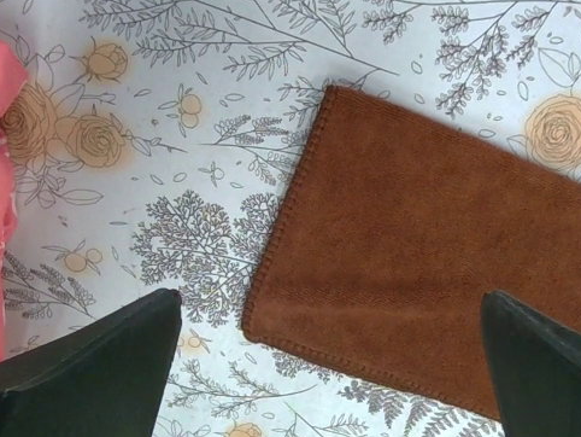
Forward distance along the gripper's axis, fingertips to the brown towel at x=499, y=252 (centimetres)? Number only.
9.3
Does the brown towel at x=499, y=252 appear on the left or right relative to the tool tip?
right
